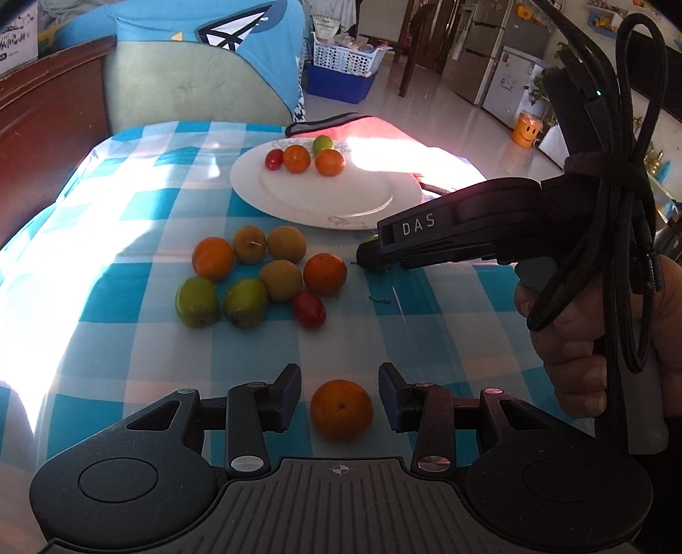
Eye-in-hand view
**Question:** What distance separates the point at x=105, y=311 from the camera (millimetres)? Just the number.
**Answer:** 186

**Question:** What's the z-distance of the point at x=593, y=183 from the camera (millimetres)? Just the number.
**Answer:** 88

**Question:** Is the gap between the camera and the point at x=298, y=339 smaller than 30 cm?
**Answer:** Yes

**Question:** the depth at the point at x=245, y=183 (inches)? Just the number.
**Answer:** 11.5

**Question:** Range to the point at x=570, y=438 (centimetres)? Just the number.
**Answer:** 5.8

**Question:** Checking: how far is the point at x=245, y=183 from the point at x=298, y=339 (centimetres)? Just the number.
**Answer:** 17.8

